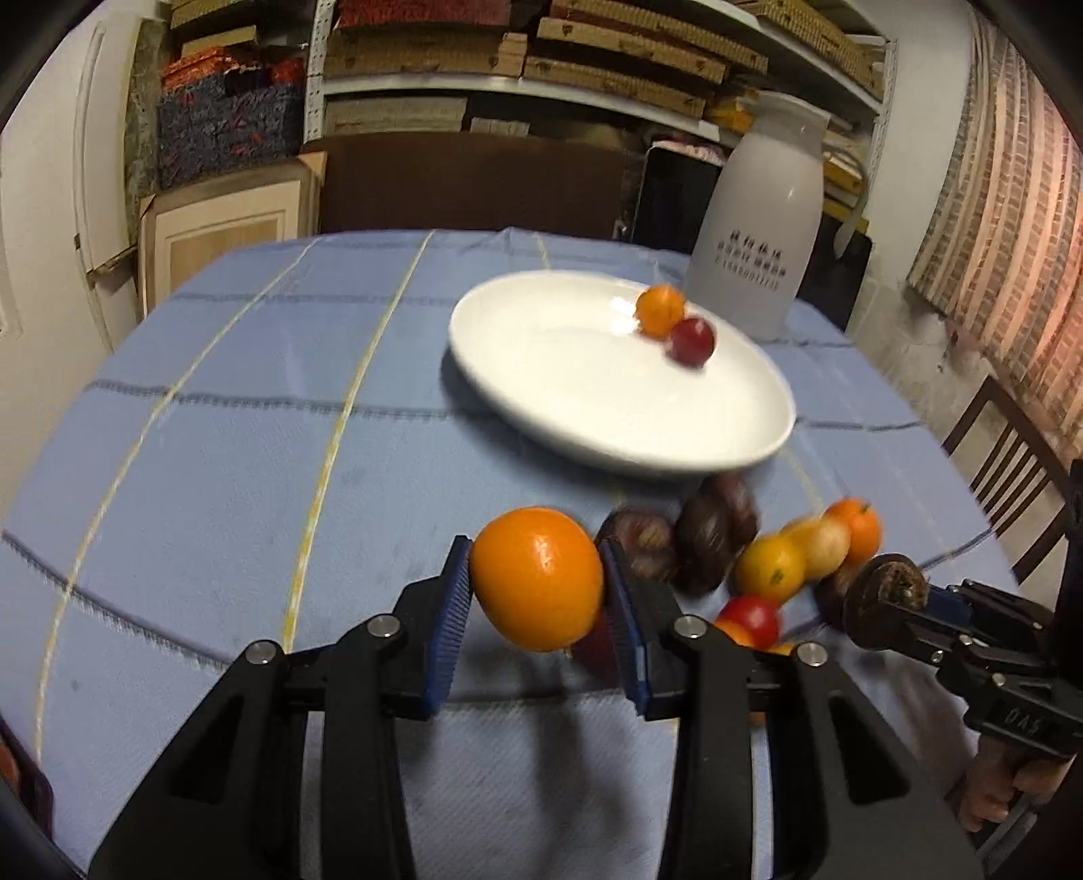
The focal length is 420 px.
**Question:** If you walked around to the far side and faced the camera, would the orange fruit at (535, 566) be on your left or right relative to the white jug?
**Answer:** right

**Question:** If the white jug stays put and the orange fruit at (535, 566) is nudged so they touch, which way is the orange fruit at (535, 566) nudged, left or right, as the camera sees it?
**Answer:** right

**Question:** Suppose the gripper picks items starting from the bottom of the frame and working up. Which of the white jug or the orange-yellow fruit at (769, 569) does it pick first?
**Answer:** the orange-yellow fruit

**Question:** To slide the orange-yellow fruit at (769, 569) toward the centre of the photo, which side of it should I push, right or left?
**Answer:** right

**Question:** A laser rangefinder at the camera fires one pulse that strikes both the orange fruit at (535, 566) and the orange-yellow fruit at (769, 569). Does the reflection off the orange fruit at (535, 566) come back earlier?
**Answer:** yes

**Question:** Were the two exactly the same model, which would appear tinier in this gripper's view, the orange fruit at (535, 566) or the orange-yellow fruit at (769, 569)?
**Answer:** the orange-yellow fruit

